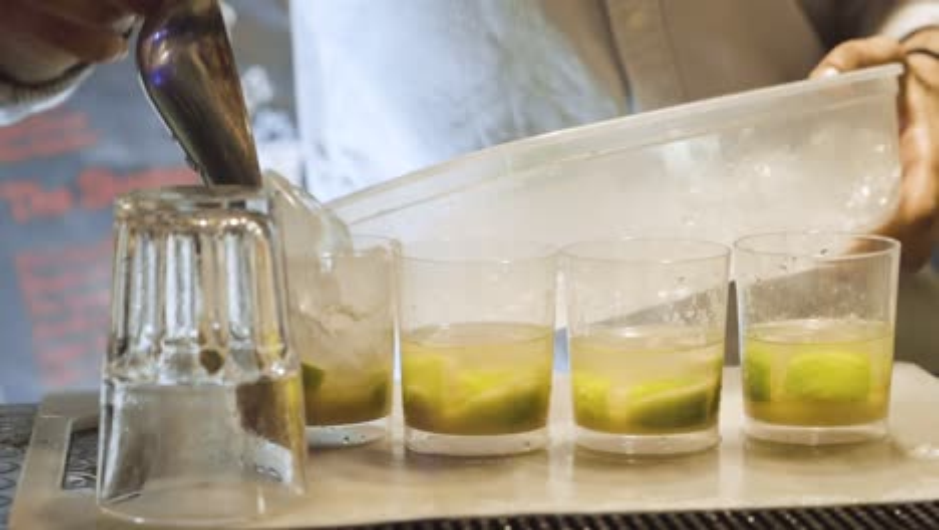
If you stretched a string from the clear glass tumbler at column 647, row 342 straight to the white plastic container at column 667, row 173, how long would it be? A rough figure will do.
About 4 inches.
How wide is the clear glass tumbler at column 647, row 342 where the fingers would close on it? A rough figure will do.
About 3 inches.
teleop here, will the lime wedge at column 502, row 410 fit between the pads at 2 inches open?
Yes.
